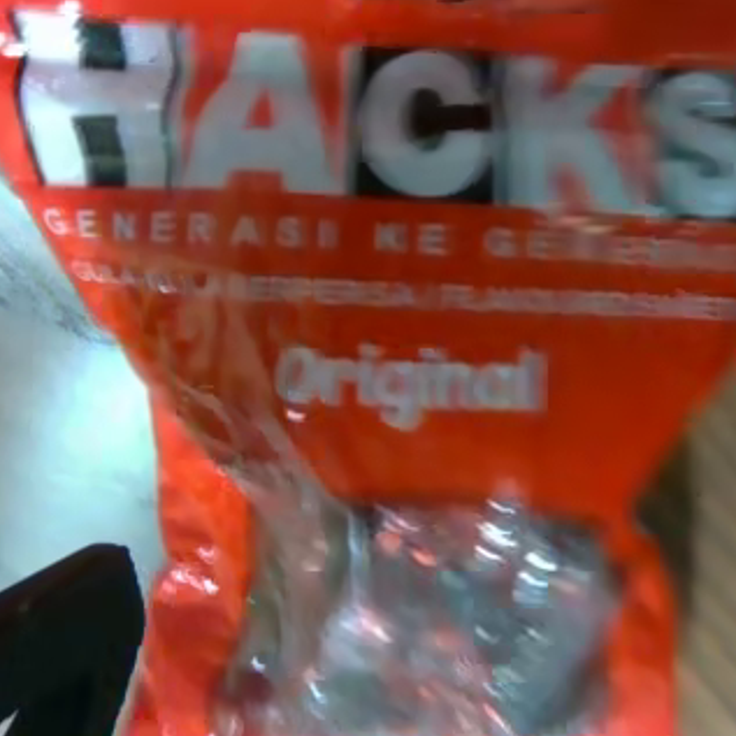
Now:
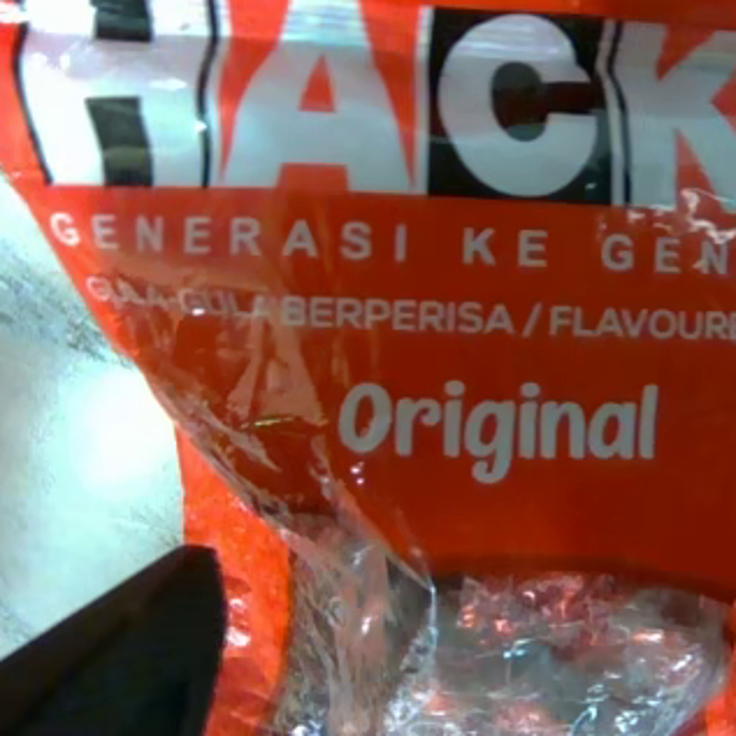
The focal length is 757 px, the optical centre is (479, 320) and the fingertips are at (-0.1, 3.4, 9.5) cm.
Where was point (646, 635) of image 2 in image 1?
[542, 559]
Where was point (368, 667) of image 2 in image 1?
[312, 601]
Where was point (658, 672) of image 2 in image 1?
[556, 594]
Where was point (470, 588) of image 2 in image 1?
[387, 517]
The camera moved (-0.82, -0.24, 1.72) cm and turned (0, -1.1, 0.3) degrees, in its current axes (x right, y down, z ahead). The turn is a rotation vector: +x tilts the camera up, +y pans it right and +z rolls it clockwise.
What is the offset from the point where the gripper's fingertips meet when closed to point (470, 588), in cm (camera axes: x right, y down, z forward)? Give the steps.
In image 1: (387, 517)
Lens distortion: small
Corrected for the turn = (387, 517) rotated by (0, 1.1, -0.3) degrees = (403, 517)
Shift in y = 517 - 588 = -71 px
Pixels from centre = 517 - 320 = 197 px
Depth = (focal length * move down - pixels from centre * move ahead) / shift = (757 * (-0.24) - 197 * 1.72) / (-71) = (-181.68 - 338.84) / (-71) = -520.52 / (-71) = 7.3 cm
Right of the camera = (x - centre x) * depth / focal length = (470 - 479) * 7.3 / 757 = -0.1 cm
Down from the camera = (y - centre y) * depth / focal length = (588 - 320) * 7.3 / 757 = 2.6 cm
Offset = (right, down, depth) - fingertips = (-0.1, 2.6, 7.3) - (-0.1, 3.4, 9.5) = (0.0, -0.8, -2.2) cm
Is that point where the fingertips would close? maybe
